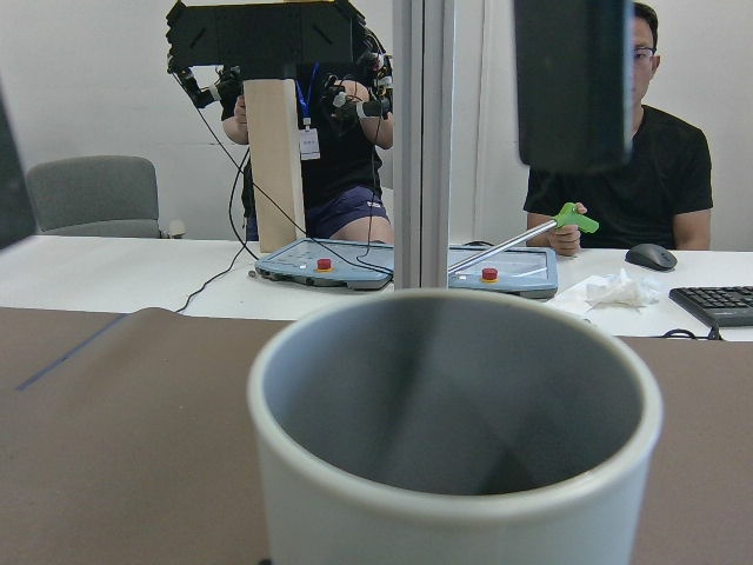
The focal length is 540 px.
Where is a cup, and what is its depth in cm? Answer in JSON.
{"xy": [440, 426], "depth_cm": 16.0}
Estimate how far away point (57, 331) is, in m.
0.680
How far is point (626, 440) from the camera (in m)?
0.125
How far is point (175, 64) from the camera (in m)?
1.208
